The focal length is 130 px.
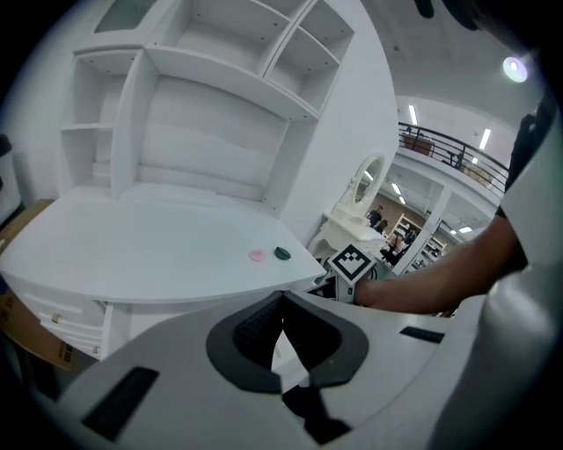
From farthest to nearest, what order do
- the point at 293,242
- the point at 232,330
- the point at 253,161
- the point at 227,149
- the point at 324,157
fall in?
1. the point at 324,157
2. the point at 253,161
3. the point at 227,149
4. the point at 293,242
5. the point at 232,330

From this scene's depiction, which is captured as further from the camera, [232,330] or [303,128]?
[303,128]

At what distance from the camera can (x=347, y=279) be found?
0.657 ft

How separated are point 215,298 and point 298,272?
0.796ft

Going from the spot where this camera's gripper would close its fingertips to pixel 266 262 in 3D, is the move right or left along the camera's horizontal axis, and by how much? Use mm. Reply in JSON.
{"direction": "left", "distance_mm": 48}

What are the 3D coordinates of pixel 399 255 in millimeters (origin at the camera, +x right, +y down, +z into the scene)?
(3165, 783, 2785)

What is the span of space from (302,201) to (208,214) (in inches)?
29.64

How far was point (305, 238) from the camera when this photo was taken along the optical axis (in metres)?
1.37

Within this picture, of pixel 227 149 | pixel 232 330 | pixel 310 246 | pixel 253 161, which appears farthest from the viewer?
pixel 310 246

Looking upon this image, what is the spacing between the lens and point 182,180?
0.55 m

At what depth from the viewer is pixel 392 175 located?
12.396ft

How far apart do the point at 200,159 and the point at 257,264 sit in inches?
22.92

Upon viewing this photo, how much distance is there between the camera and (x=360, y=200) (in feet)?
5.22

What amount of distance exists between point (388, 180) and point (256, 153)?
5466 millimetres

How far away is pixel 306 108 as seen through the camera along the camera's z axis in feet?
1.42

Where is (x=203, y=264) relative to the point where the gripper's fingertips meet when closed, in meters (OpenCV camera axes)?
(-0.182, 0.036, 0.164)

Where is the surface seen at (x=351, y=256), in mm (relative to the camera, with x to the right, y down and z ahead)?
(129, 55, 221)

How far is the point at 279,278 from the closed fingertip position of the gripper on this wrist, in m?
0.24

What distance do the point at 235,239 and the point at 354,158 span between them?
1263 mm

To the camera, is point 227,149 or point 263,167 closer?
point 227,149

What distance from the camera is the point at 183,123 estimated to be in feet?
1.41

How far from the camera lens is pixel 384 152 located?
127.9 centimetres

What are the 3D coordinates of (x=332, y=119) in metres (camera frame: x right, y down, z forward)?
(0.372, -0.754, 0.754)

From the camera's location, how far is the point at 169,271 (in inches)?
8.63

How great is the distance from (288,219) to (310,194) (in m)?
0.27

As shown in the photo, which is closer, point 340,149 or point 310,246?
point 340,149

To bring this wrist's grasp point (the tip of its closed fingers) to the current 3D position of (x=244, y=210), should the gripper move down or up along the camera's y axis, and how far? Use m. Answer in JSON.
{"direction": "up", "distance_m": 0.127}
